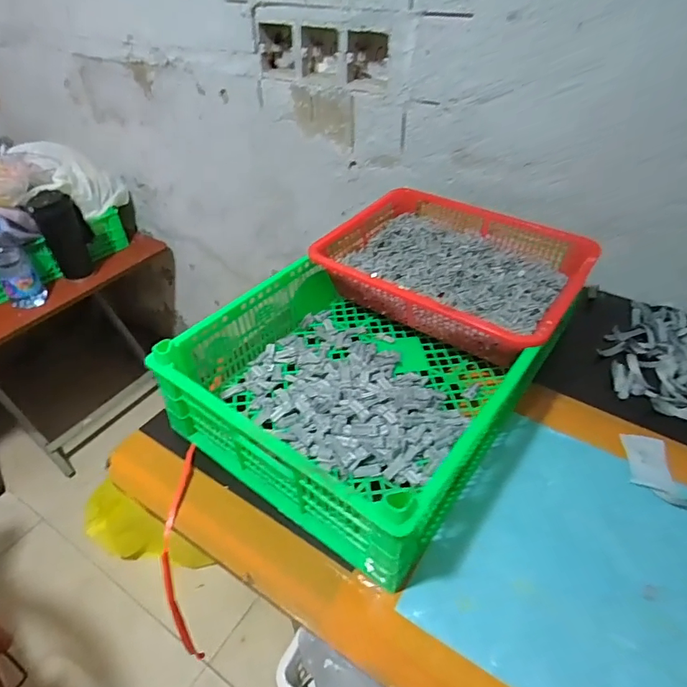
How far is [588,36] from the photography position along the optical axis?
0.539 m

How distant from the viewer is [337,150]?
0.823 m

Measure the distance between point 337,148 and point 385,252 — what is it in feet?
0.912

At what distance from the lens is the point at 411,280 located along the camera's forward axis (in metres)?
0.629

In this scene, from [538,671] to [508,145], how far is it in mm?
617

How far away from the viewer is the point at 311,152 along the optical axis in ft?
2.822

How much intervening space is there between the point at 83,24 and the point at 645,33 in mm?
1056

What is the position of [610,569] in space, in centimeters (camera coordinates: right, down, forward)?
(22.1, 18.6, 38.3)

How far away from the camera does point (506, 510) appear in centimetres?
43.2

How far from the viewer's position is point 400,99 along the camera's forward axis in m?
0.704

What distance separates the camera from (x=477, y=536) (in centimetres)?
41.3

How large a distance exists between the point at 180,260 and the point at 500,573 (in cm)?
114.3

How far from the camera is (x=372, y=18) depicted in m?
0.660

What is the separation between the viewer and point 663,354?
0.575 meters

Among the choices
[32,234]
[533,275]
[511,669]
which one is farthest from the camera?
[32,234]

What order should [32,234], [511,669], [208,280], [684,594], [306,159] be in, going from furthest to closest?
1. [208,280]
2. [32,234]
3. [306,159]
4. [684,594]
5. [511,669]

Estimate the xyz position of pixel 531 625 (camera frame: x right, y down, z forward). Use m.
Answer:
(0.143, 0.214, 0.353)

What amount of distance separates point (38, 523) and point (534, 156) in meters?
1.427

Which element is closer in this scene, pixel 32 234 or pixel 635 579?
pixel 635 579

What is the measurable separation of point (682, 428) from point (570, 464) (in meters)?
0.157

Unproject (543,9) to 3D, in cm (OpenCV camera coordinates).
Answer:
(23.8, -39.9, 55.6)

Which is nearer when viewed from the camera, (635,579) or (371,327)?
(635,579)
